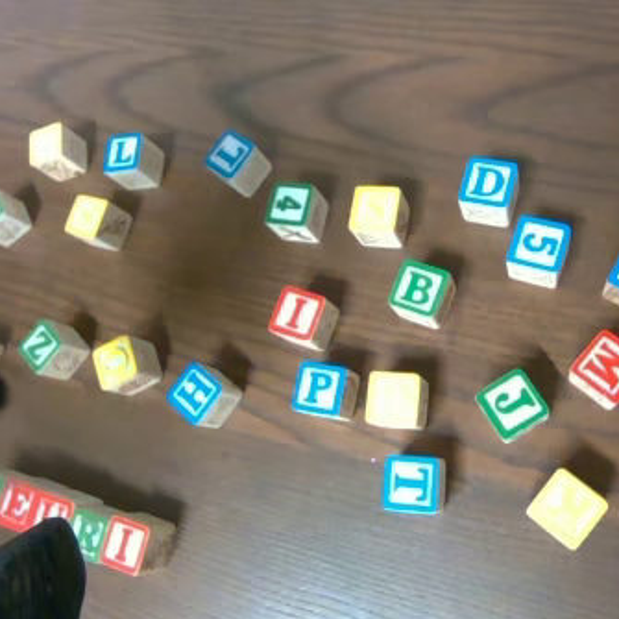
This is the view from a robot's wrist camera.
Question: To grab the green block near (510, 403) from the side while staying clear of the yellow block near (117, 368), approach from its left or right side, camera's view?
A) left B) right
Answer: B

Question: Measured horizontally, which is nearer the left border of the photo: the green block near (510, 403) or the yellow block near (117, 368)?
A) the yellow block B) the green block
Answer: A

